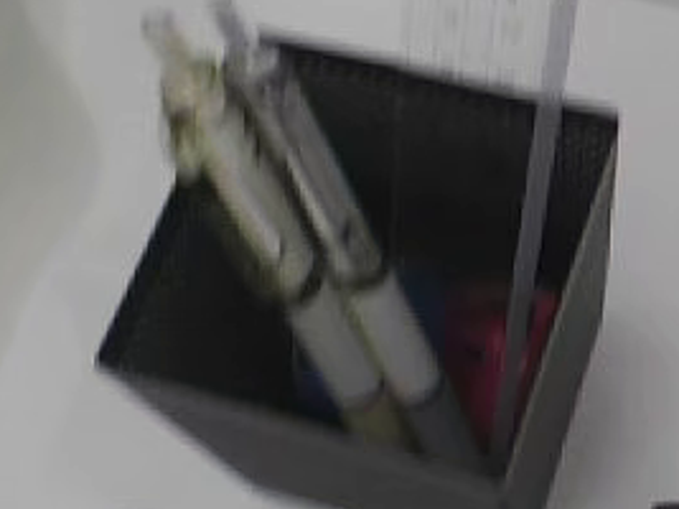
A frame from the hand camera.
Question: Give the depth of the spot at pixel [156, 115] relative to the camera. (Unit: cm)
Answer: approximately 35.5 centimeters

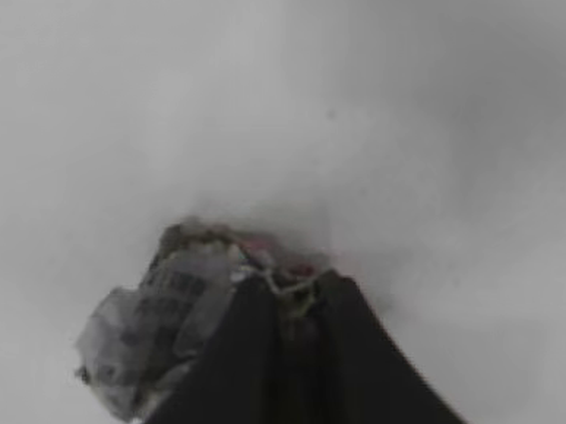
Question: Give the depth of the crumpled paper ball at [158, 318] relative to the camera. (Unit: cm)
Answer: approximately 11.8 centimeters

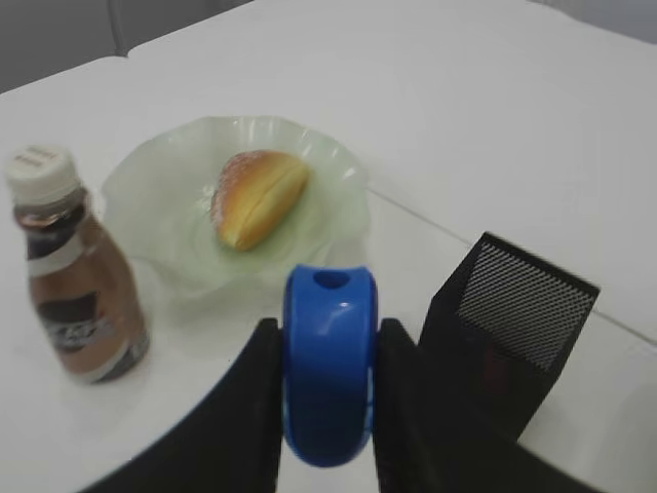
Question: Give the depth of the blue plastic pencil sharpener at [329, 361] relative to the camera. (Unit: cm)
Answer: approximately 10.2 centimeters

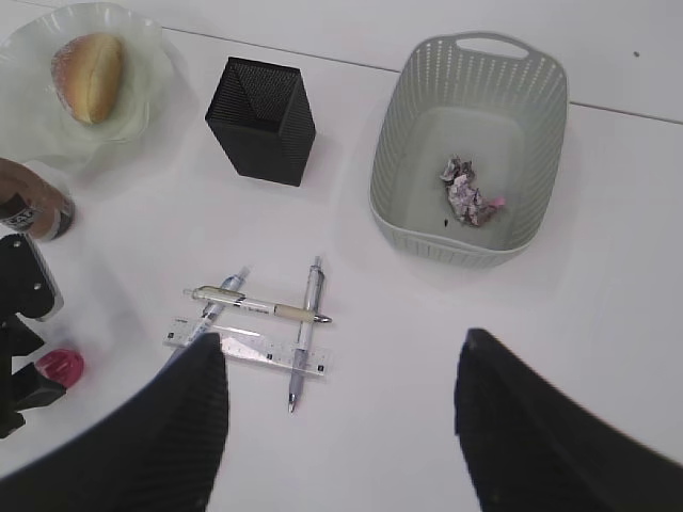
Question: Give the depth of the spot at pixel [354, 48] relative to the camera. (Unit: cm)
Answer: approximately 62.5 centimeters

